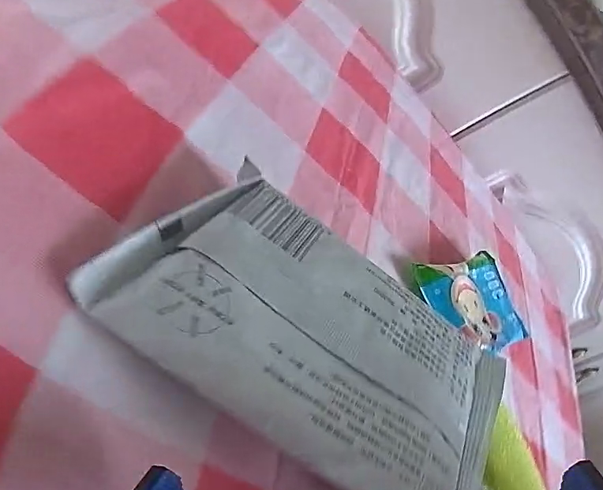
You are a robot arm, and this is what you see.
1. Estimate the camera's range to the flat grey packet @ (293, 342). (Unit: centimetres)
14.3 centimetres
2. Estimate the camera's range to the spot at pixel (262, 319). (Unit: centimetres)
14.3 centimetres
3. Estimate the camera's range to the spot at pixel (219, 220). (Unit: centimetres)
16.2 centimetres
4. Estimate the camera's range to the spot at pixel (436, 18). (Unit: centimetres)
43.7 centimetres
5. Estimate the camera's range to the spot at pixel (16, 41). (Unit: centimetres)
15.0 centimetres
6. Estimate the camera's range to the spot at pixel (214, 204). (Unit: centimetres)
16.8 centimetres
